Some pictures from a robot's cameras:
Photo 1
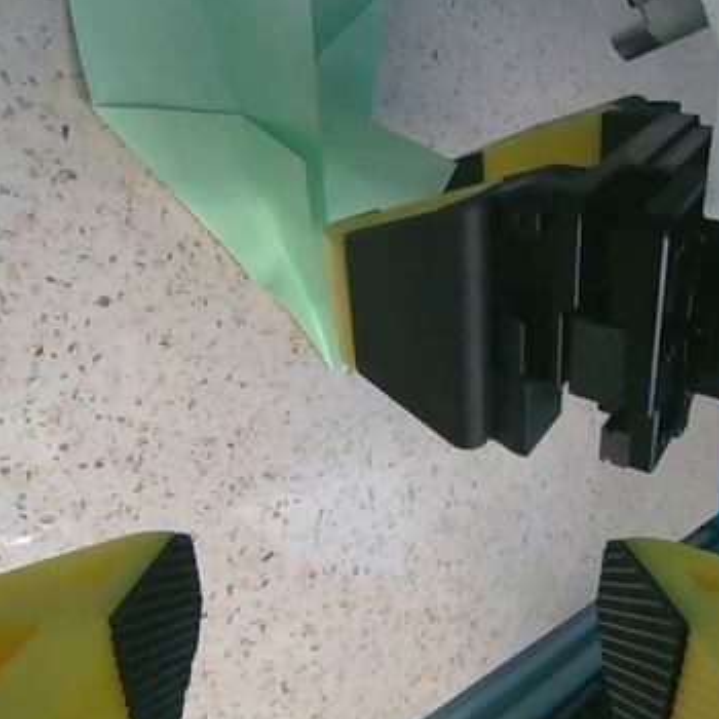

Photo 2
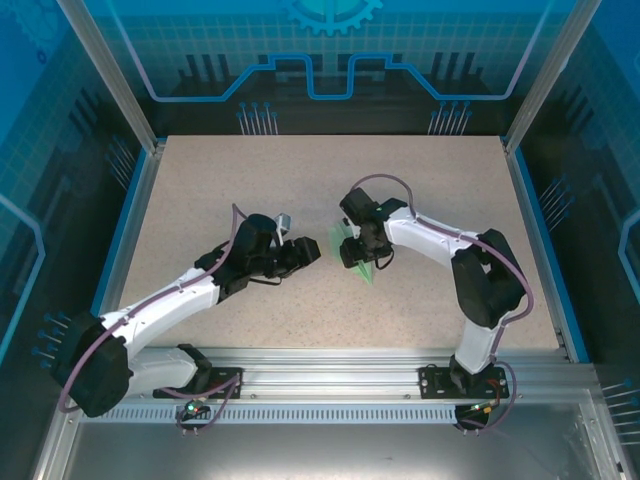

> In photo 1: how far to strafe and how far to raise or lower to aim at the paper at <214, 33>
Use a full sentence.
The in-plane displacement between the gripper axis and the paper at <214, 33> amounts to 0.060m left and 0.027m up.
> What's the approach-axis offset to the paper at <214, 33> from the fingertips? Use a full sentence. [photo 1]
The paper at <214, 33> lies ahead of the gripper tips, along the gripper axis, by 0.191m.
